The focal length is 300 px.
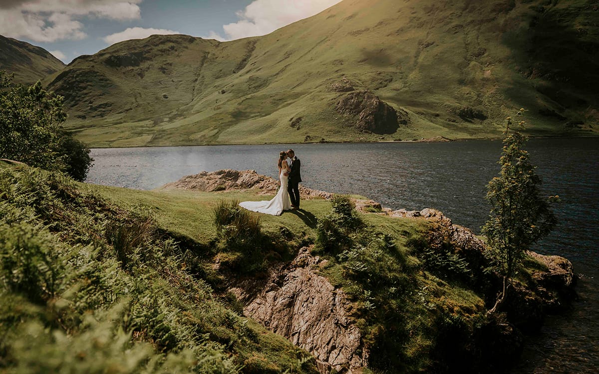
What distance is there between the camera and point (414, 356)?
12398 mm

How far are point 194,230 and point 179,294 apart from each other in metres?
5.85

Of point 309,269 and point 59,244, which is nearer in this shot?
point 59,244

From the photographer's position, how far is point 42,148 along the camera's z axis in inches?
923

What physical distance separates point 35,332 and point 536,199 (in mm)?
20208

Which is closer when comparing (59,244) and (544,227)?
(59,244)

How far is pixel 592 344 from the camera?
17031 millimetres

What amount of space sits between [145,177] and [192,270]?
248 ft

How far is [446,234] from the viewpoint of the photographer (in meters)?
19.0

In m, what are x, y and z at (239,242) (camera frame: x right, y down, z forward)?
(-2.91, 2.67, 14.58)

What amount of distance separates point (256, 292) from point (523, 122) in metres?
15.4

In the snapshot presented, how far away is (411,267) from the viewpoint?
15.8 metres

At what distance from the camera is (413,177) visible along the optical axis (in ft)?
230

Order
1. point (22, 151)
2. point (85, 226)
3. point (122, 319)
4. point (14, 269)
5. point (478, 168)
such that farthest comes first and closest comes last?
point (478, 168)
point (22, 151)
point (85, 226)
point (122, 319)
point (14, 269)

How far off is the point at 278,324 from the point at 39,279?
10.2 metres

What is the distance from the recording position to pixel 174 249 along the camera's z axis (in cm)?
1264

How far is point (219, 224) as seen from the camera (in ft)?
50.5

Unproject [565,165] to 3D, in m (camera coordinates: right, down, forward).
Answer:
(69.33, -5.66, 78.62)

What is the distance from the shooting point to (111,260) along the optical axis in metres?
7.50

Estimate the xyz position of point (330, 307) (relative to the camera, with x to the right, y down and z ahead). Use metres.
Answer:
(1.35, 5.30, 13.25)

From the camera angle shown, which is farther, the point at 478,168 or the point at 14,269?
the point at 478,168

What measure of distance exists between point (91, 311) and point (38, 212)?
6832 mm

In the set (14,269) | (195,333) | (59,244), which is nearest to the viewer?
(14,269)
